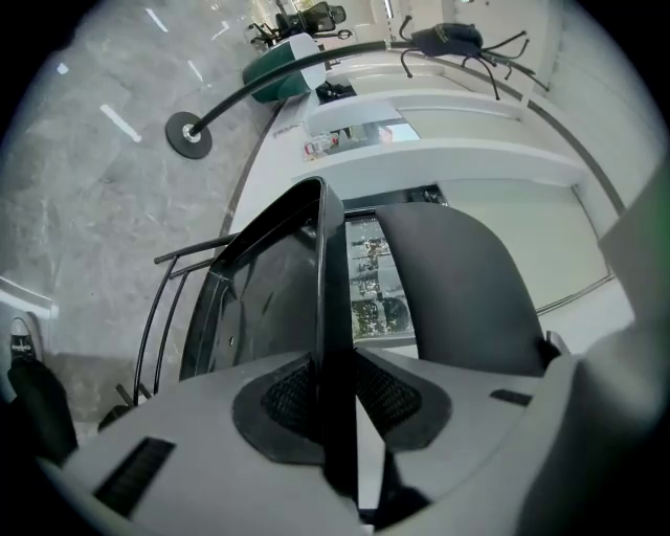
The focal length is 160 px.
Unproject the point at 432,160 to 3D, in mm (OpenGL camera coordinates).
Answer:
(451, 515, -593)

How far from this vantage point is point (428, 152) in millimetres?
555

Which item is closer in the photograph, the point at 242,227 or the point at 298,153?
the point at 242,227

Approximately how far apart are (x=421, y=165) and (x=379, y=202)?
316 millimetres

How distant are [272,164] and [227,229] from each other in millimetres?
464

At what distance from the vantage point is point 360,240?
89.4 centimetres

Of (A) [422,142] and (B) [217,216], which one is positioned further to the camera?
(B) [217,216]

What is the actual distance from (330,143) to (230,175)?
0.656 m

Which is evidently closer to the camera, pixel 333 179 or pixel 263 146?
pixel 333 179

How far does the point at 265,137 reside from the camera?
1.010 metres

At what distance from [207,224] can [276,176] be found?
0.438 m

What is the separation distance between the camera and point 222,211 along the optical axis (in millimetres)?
747

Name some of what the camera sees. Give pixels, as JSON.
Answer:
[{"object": "grey back panel", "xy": [460, 283]}, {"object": "dark seat panel", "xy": [262, 305]}]

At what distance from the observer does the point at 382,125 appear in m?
1.250

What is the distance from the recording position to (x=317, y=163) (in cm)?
66.9

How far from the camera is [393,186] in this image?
0.769 m

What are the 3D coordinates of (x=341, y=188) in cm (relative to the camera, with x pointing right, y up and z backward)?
(2.2, 42.5, -77.9)

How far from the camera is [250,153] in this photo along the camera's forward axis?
38.10 inches
